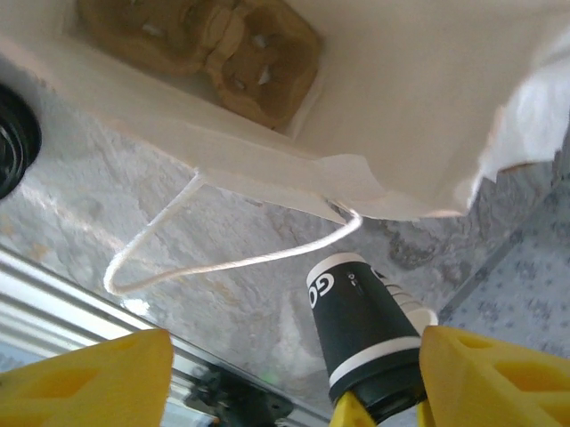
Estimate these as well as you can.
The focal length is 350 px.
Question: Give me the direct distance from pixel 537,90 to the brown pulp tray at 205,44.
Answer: about 47 centimetres

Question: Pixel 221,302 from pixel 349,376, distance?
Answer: about 26 centimetres

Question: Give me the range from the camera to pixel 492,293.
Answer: about 74 centimetres

